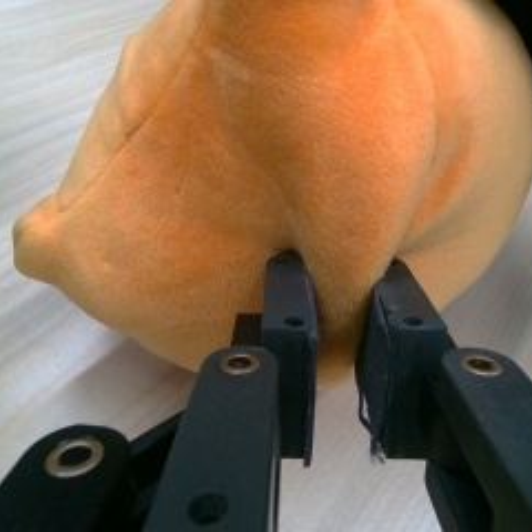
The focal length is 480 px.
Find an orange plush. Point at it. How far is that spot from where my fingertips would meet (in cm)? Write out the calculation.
Where the fingertips would meet: at (331, 298), depth ≈ 11.4 cm
Orange plush: at (315, 127), depth ≈ 8.4 cm
Ahead = object depth - fingertip depth = 8.4 - 11.4 = -3.0 cm
Right of the fingertips ≈ -0.5 cm
Down from the fingertips ≈ -3.2 cm
Straight-line distance = sqrt(ahead^2 + right^2 + down^2) = sqrt((-3.0)^2 + (-0.5)^2 + (-3.2)^2) = 4.4 cm
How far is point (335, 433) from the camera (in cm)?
15.7
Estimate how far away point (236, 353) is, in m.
0.073
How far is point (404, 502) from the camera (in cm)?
14.7
